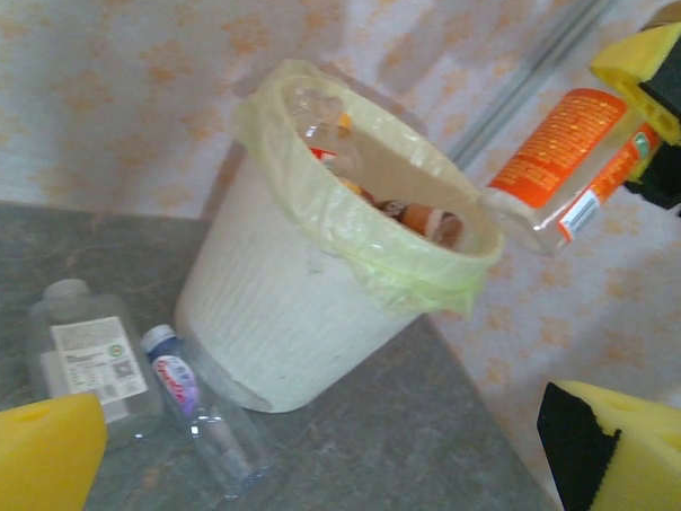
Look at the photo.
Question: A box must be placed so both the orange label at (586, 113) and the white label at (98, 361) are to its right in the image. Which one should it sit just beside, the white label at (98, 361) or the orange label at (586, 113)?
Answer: the white label

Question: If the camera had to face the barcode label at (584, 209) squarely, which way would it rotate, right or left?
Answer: right

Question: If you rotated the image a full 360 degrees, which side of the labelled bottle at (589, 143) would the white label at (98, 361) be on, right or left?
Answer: left

